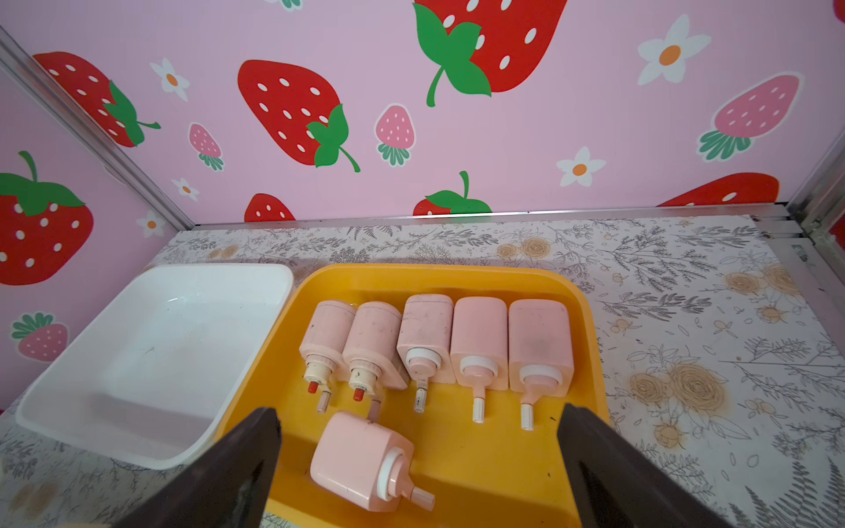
Robot self-check: advance 0.12 metres in gripper direction; still short of the orange storage box at (586, 320)?
yes
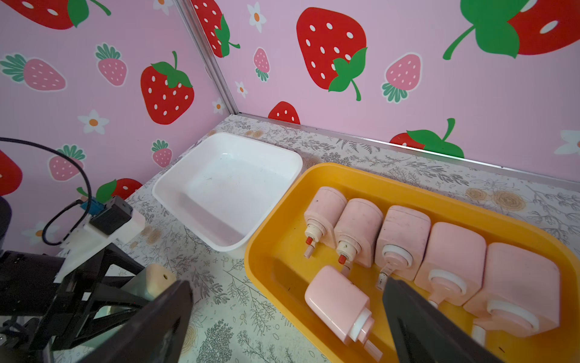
Robot self-check: advance 0.1 metres in gripper direction; still short of the yellow storage box at (251, 251)?
yes
